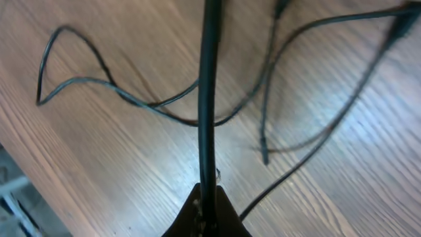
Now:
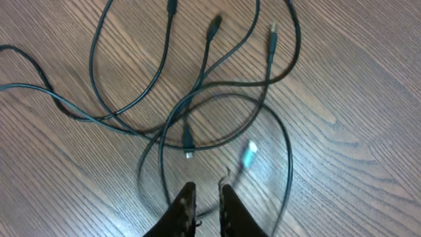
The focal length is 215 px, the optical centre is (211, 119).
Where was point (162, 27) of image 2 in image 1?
out of view
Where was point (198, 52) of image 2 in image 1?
[261, 30]
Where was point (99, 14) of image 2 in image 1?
out of view
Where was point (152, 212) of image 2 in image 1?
hidden
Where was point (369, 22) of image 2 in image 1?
out of view
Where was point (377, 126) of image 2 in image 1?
out of view
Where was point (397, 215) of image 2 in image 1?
out of view
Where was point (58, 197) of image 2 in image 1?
[125, 169]
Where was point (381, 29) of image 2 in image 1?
out of view
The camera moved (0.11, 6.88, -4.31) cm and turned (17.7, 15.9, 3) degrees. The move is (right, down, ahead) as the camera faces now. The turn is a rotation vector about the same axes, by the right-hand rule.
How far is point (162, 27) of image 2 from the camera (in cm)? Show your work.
Match in image 1: out of view, so can't triangulate
Depth by eye ~ 28.5 cm
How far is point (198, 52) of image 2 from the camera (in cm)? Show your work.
Match in image 1: (261, 30)
Lens distortion: small
Without the rotation = (261, 30) rotated by (-17.7, -15.9, -3) degrees = (196, 102)
Disparity in y = 102 - 52 = 50 px
Pixels from centre = 102 - 119 = -17 px
Depth = (focal length * move down - pixels from centre * move ahead) / disparity = (215 * 6.88 - (-17) * (-4.31)) / 50 = (1479.2 - 73.27) / 50 = 1405.93 / 50 = 28.1 cm
